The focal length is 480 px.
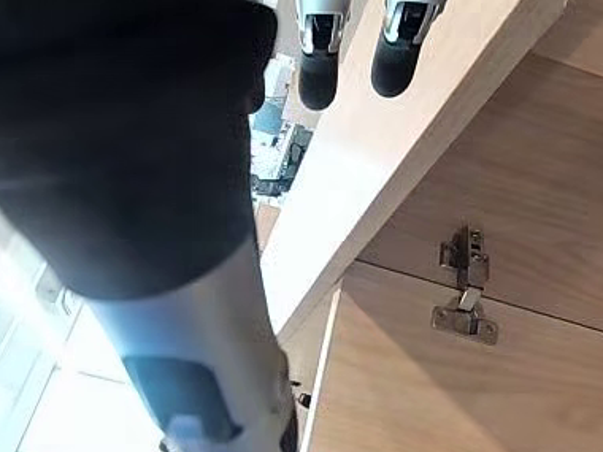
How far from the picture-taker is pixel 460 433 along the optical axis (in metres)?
0.41

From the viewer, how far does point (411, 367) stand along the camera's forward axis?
1.372 ft

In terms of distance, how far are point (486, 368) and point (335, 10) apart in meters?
0.37

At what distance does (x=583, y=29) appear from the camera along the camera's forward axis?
1.926ft

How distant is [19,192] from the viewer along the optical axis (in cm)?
5.8

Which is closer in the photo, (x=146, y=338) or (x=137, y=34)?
(x=137, y=34)

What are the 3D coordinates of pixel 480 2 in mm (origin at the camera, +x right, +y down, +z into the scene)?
(89, -112, 252)

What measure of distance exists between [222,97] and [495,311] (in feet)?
1.46

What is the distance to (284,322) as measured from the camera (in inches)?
19.56

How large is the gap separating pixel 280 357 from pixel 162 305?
3.7 centimetres

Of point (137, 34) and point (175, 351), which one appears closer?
point (137, 34)

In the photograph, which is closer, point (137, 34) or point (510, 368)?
point (137, 34)

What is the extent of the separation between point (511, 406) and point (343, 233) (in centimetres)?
21.6

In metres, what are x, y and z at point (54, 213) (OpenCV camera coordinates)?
(-0.033, -0.002, 0.061)

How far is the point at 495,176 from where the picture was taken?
54.2 centimetres

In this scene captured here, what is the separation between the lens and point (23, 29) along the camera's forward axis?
4.9 centimetres

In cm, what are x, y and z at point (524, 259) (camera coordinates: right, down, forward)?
(21.9, 3.4, 49.7)

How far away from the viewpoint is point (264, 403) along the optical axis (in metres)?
0.10

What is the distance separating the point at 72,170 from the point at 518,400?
45.6cm

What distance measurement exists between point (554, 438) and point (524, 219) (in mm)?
212

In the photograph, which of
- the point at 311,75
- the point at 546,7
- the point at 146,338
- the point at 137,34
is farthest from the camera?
the point at 546,7

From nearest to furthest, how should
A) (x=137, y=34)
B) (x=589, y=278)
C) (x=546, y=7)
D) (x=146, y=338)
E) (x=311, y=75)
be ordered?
(x=137, y=34), (x=146, y=338), (x=311, y=75), (x=546, y=7), (x=589, y=278)

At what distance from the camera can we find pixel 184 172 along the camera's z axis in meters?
0.07
